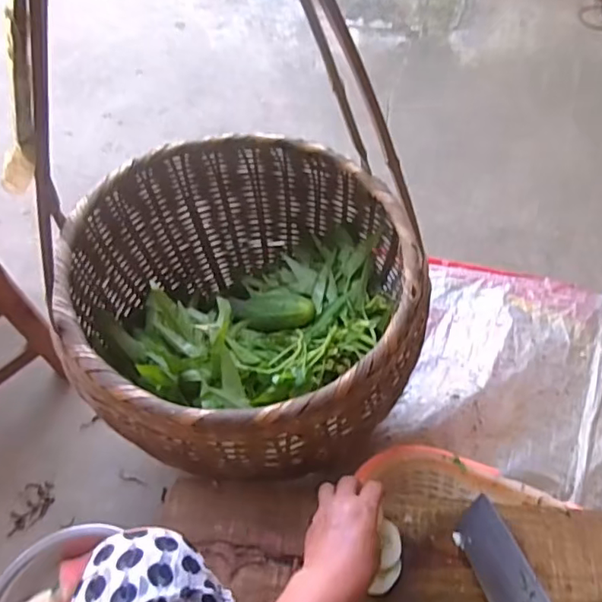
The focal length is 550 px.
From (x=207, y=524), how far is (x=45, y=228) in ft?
1.227

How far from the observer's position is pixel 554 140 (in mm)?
1378

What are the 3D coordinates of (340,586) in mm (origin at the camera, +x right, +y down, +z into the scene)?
(33, 239, 451)

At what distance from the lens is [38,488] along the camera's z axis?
3.100ft

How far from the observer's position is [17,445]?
3.350ft

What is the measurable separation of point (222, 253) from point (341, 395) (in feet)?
1.790

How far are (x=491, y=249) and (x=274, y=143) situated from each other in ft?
1.897

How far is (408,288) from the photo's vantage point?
653 millimetres

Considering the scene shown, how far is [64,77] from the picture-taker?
185.3cm

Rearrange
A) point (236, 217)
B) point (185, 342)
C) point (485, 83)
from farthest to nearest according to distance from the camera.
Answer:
1. point (485, 83)
2. point (236, 217)
3. point (185, 342)

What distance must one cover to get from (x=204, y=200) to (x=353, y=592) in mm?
715

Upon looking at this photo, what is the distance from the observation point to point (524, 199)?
1285mm

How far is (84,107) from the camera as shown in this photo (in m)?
1.713

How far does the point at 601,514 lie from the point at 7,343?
1.136m

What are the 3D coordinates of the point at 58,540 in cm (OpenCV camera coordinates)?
(-37.5, 37.1, 84.4)

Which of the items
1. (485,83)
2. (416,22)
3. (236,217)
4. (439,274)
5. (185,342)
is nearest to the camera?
(185,342)

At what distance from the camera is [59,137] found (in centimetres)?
159.5

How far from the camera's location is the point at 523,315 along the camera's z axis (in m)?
1.056

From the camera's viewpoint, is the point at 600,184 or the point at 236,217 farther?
the point at 600,184

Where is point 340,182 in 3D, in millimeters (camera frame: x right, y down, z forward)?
(66, -198, 917)

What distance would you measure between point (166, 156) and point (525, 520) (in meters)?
0.719

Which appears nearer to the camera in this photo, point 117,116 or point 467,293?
point 467,293

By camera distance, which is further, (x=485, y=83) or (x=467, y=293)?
(x=485, y=83)
